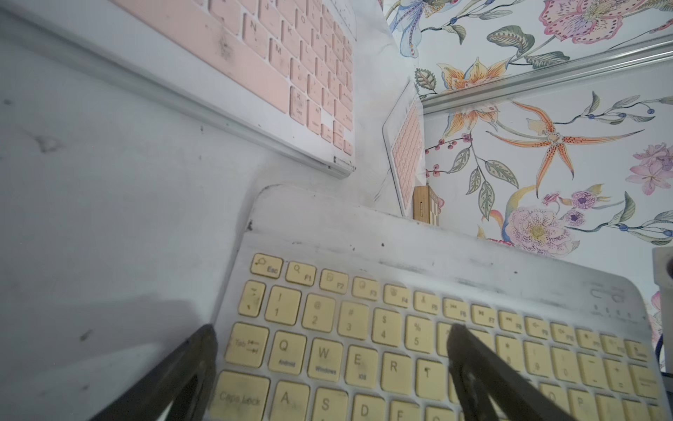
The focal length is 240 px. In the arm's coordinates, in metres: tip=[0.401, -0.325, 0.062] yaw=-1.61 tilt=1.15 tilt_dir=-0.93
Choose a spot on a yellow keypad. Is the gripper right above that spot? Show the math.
Yellow keypad: at (267, 265)
Where the gripper would land: (313, 333)
Gap right in the picture ≈ -0.008 m
Gap up in the picture ≈ 0.027 m
Picture right, in the arm's axes = (cos(yaw), sin(yaw)) = (cos(-1.61), sin(-1.61)) = (-0.039, -0.999)
Picture up, in the arm's axes = (-sin(yaw), cos(yaw)) = (0.999, -0.039)
Move = gap right × picture right + gap up × picture up = -0.008 × (-0.039, -0.999) + 0.027 × (0.999, -0.039) = (0.027, 0.007) m
Target = tip + move = (0.401, -0.325) + (0.027, 0.007) = (0.428, -0.318) m
Distance to move = √(0.027² + 0.007²) = 0.028 m
Lined up (within 0.02 m)? 0.028 ≥ 0.02, so no
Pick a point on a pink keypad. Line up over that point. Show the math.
Pink keypad: at (256, 35)
Where the gripper would land: (313, 333)
Gap right in the picture ≈ -0.017 m
Gap up in the picture ≈ 0.130 m
Picture right, in the arm's axes = (cos(yaw), sin(yaw)) = (cos(-1.61), sin(-1.61)) = (-0.039, -0.999)
Picture up, in the arm's axes = (-sin(yaw), cos(yaw)) = (0.999, -0.039)
Move = gap right × picture right + gap up × picture up = -0.017 × (-0.039, -0.999) + 0.130 × (0.999, -0.039) = (0.131, 0.012) m
Target = tip + move = (0.401, -0.325) + (0.131, 0.012) = (0.532, -0.313) m
Distance to move = √(0.131² + 0.012²) = 0.132 m
Lined up before the move (within 0.02 m)? 0.132 ≥ 0.02, so no
